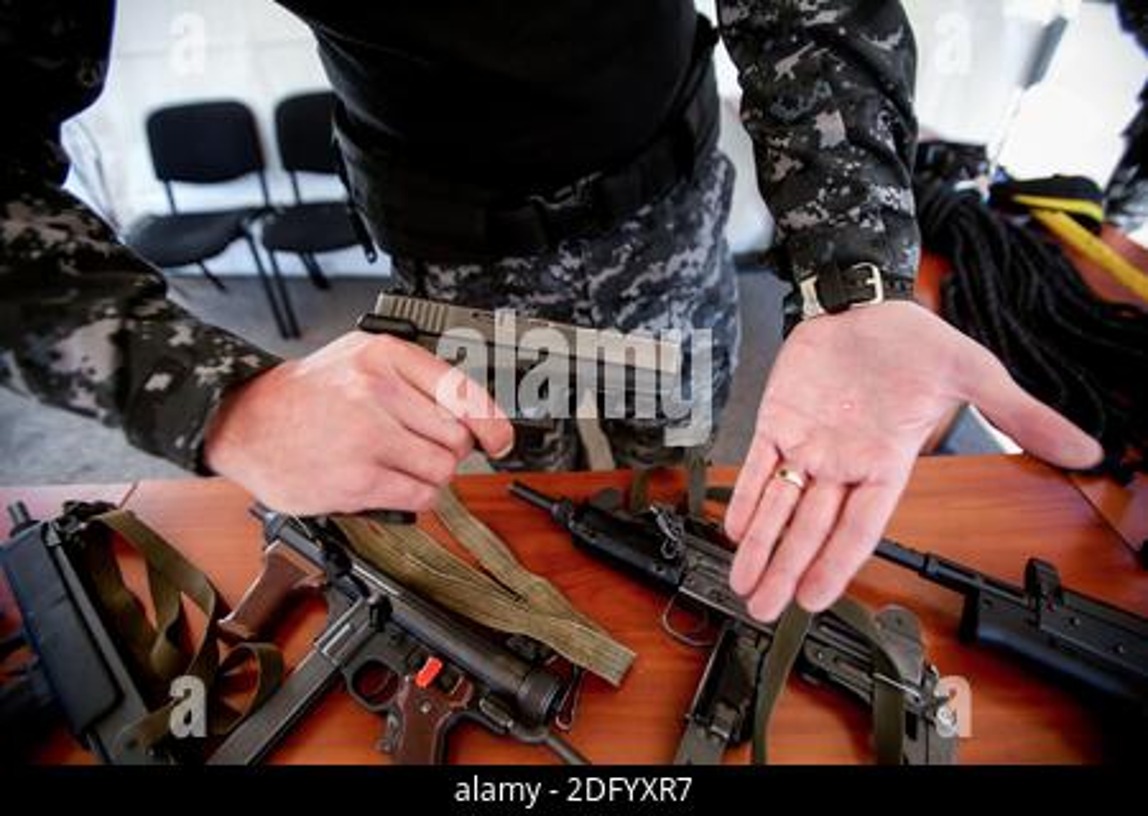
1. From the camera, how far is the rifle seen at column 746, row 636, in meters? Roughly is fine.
about 0.51 meters
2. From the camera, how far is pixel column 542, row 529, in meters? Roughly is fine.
about 0.62 meters
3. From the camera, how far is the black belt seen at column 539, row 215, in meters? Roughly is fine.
about 0.61 meters
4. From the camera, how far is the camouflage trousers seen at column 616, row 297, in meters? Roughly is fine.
about 0.69 meters
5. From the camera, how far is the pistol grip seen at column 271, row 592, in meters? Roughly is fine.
about 0.55 meters
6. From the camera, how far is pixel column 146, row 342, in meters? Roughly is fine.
about 0.43 meters
